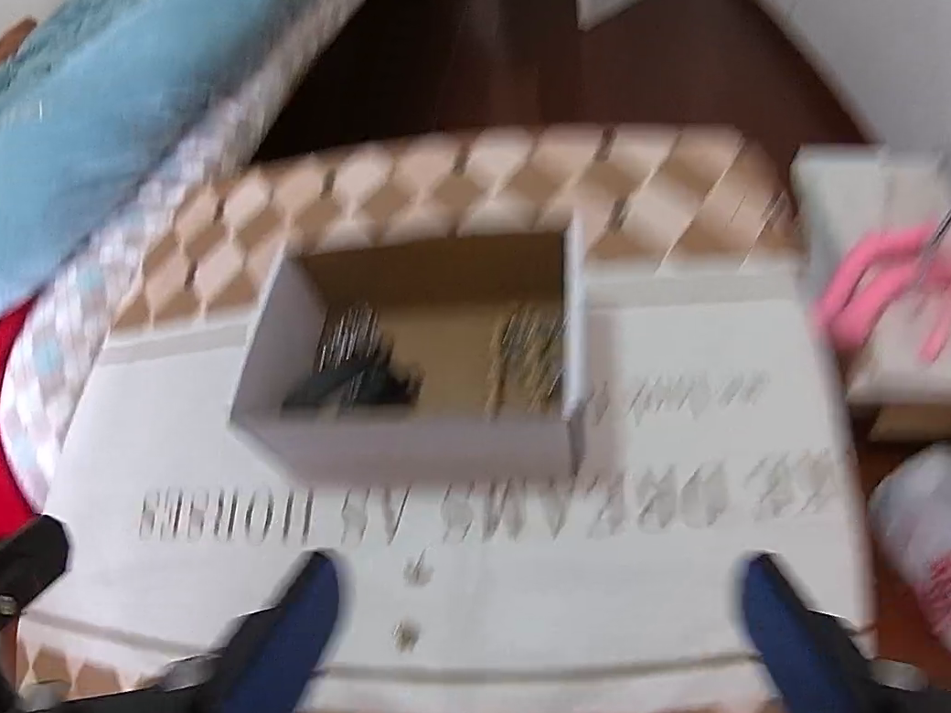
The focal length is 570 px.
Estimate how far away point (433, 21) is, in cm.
154.7
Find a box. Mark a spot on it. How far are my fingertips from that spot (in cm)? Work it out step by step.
Where the fingertips would meet: at (544, 561), depth ~ 12.9 cm
Box: at (440, 297), depth ~ 35.2 cm
Forward = object depth - fingertip depth = 35.2 - 12.9 = 22.3 cm
Right of the fingertips ~ -6.4 cm
Down from the fingertips ~ -10.6 cm
Distance = sqrt(forward**2 + right**2 + down**2) = sqrt(22.3**2 + (-6.4)**2 + (-10.6)**2) = 25.5 cm
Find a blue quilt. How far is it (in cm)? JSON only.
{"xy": [130, 103], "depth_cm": 40.3}
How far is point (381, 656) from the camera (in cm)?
26.2
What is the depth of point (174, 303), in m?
0.40
